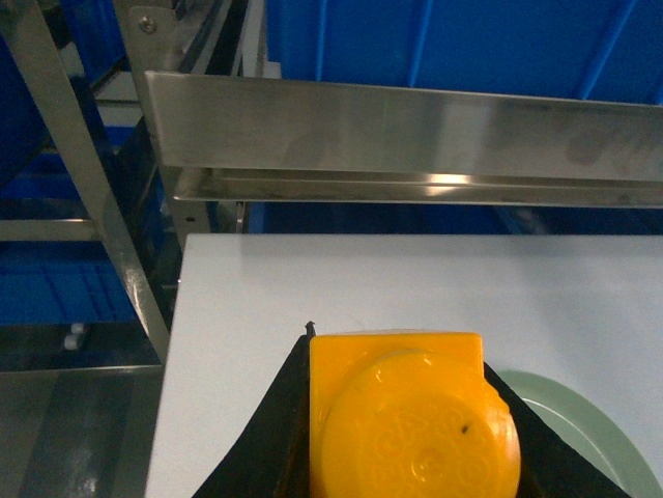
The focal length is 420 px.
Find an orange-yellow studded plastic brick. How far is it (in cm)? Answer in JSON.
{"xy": [408, 420], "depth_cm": 6.0}
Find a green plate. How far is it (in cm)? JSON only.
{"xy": [581, 424], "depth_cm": 34.0}
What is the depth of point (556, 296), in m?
0.433
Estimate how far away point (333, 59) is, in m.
0.281
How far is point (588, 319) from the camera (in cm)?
41.9
